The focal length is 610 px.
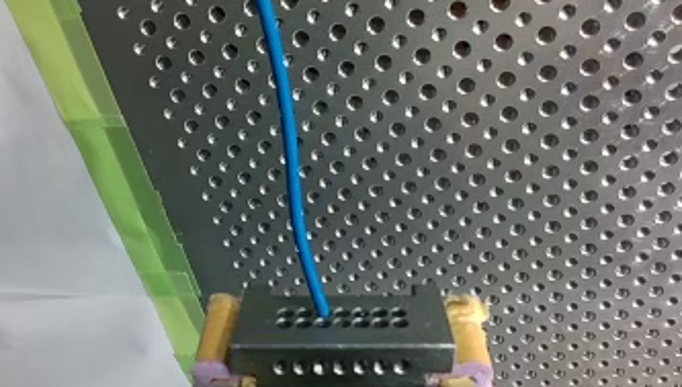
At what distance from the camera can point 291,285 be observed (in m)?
0.44

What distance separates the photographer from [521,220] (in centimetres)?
37.4

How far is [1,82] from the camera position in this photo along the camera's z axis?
0.37 meters

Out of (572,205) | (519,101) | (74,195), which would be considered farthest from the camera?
(74,195)

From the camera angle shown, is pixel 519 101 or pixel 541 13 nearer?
pixel 541 13

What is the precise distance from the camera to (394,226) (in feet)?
1.28

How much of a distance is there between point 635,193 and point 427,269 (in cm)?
13.3

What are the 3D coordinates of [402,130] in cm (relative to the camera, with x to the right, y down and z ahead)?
(3.5, -3.6, 35.3)

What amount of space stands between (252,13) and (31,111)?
162 mm

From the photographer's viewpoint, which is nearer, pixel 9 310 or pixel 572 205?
pixel 572 205

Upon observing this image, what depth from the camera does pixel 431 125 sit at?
13.73 inches

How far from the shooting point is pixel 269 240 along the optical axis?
41.4cm

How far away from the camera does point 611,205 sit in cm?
36.4

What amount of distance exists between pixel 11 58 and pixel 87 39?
0.177 ft

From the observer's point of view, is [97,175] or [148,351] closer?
[97,175]

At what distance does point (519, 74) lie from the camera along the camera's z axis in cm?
32.1

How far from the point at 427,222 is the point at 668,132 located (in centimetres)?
14.0

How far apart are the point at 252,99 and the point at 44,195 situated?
182mm

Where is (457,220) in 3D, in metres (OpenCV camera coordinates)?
(0.072, 0.017, 0.381)

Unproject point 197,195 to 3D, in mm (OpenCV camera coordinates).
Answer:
(-93, 1, 399)

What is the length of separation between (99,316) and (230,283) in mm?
132

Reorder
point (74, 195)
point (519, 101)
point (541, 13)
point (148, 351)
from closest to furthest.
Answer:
point (541, 13) → point (519, 101) → point (74, 195) → point (148, 351)

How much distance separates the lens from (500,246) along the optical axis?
39.1cm
